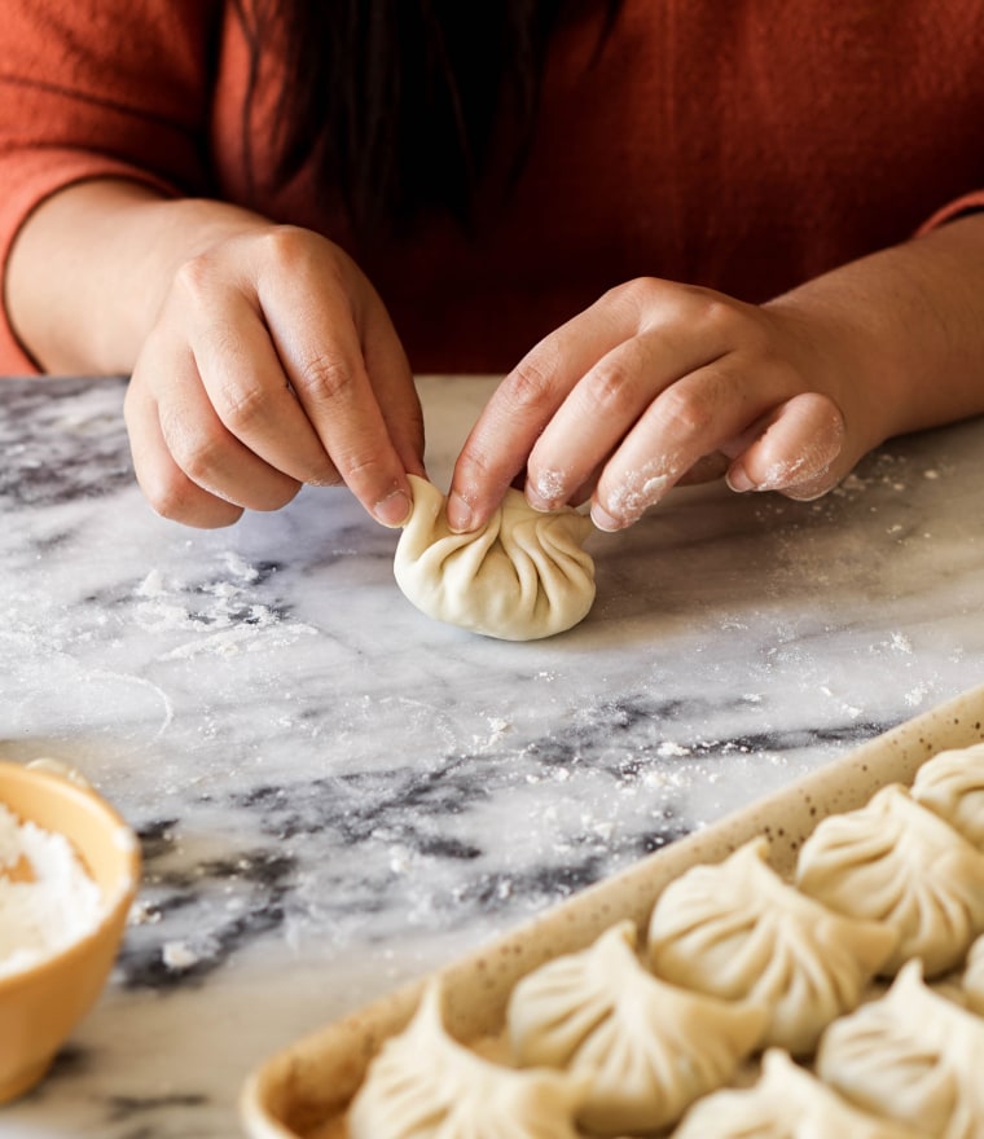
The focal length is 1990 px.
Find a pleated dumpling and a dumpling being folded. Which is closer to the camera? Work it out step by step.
Pleated dumpling: at (765, 946), depth ≈ 48.1 cm
Dumpling being folded: at (497, 568), depth ≈ 61.9 cm
Depths: 48.1 < 61.9
Closer to the camera: pleated dumpling
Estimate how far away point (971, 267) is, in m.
0.739
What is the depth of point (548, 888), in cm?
52.4
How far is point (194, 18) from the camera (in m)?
0.769
